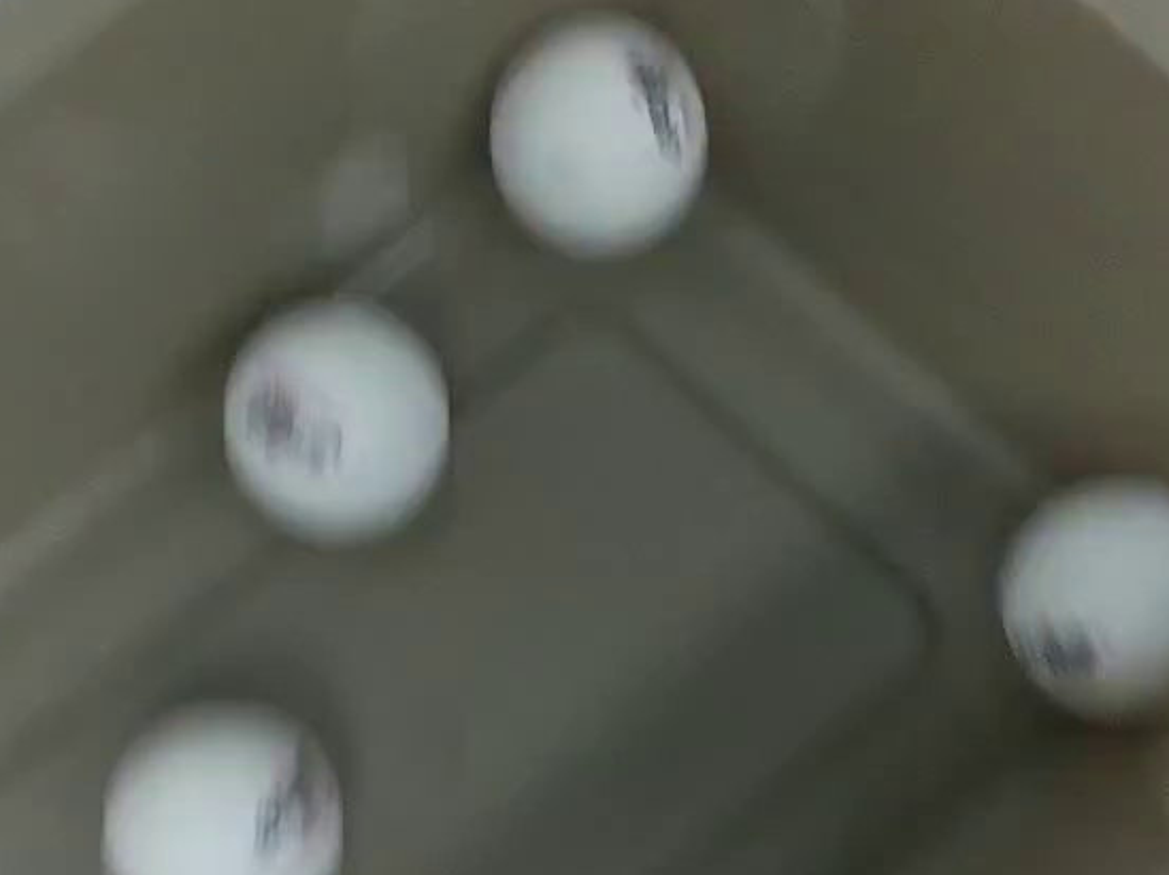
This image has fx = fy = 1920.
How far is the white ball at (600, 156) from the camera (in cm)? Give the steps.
Real size ~ 4.2 cm
Opposite edges: (584, 18), (613, 256)
Size in the image = sqrt((613 - 584)**2 + (256 - 18)**2) = 240 px
Distance from the camera = focal length * real size / size in the image = 1920 * 4.2 / 240 = 33.6 cm
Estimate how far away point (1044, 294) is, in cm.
33.5
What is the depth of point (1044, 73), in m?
0.303
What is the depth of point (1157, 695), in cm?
33.0
